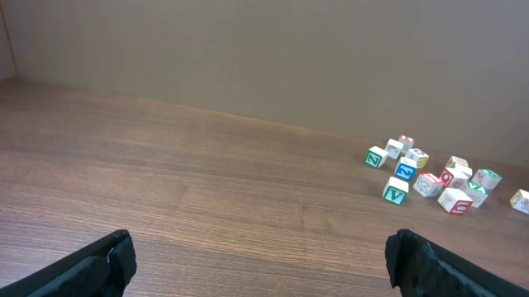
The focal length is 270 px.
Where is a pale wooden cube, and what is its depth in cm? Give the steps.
Pixel: (455, 200)
Edge pixels: (446, 210), (464, 192)
Apparent size = √((464 - 446)² + (210 - 192)²) = 25 px
Real size ≈ 4.3 cm
Depth = focal length · real size / apparent size = 270 · 4.3 / 25 = 46.4 cm
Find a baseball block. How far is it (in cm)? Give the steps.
Pixel: (395, 190)
Edge pixels: (391, 201), (400, 180)
Apparent size = √((400 - 391)² + (201 - 180)²) = 23 px
Real size ≈ 3.8 cm
Depth = focal length · real size / apparent size = 270 · 3.8 / 23 = 44.6 cm
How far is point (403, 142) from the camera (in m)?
0.60
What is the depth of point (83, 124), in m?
0.47
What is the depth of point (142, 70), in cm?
58.9
